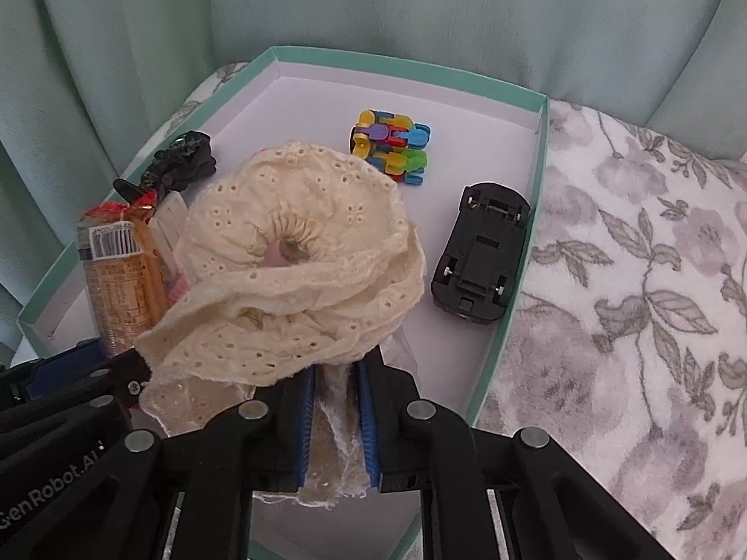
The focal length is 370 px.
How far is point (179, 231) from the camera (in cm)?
17.5
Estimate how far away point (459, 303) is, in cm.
14.3
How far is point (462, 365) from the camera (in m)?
0.148
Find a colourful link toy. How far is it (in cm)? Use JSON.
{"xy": [387, 140], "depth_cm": 18.9}
